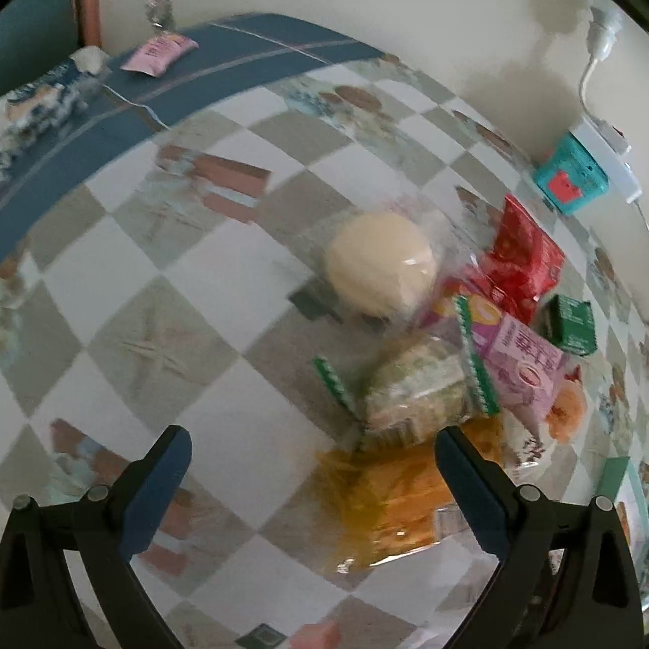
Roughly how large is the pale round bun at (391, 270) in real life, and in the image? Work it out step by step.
Real size ≈ 5.4 cm
Opposite edges: (336, 234), (427, 294)
Size in pixels = √((427 − 336)² + (294 − 234)²) = 109 px
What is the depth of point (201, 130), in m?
0.188
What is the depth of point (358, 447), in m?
0.147
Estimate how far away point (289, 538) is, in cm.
13.3
